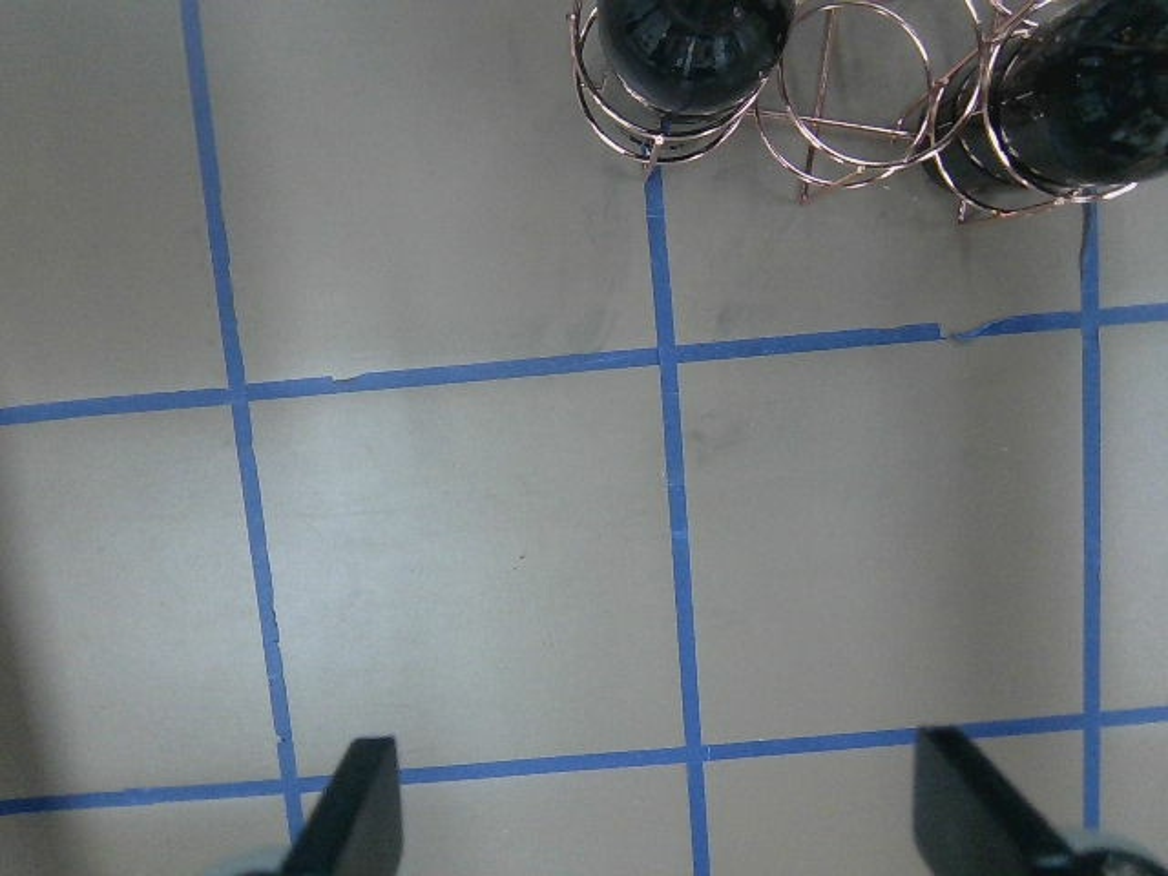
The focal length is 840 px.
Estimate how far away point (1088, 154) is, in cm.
29.9
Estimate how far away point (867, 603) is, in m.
0.491
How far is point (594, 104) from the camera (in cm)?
45.4
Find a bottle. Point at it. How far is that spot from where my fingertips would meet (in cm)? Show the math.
Where the fingertips would meet: at (651, 749), depth ≈ 16.0 cm
Bottle: at (690, 55), depth ≈ 29.1 cm
Ahead = object depth − fingertip depth = 29.1 − 16.0 = 13.1 cm
Right of the fingertips ≈ 2.2 cm
Down from the fingertips ≈ -19.0 cm
Distance = √(ahead² + right² + down²) = √(13.1² + 2.2² + (-19.0)²) = 23.2 cm
